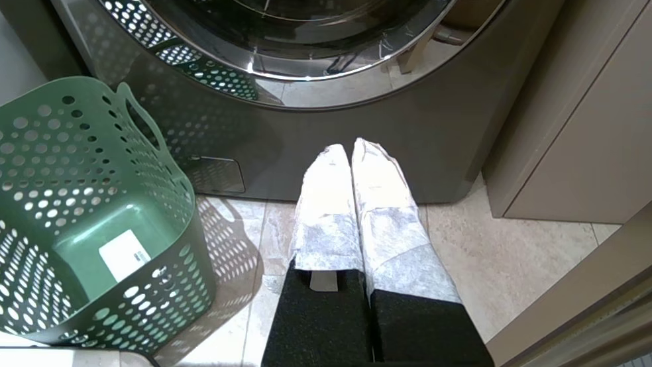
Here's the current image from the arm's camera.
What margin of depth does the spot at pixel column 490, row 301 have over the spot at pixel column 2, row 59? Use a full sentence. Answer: Subtracting the depth of the spot at pixel column 2, row 59 from that of the spot at pixel column 490, row 301 gives 14.3 cm.
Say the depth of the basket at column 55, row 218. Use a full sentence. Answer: The camera sees the basket at column 55, row 218 at a depth of 79.1 cm.
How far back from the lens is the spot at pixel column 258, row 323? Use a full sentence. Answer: The spot at pixel column 258, row 323 appears at a camera distance of 75.9 cm.
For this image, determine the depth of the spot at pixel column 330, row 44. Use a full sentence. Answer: The spot at pixel column 330, row 44 is at a depth of 56.6 cm.
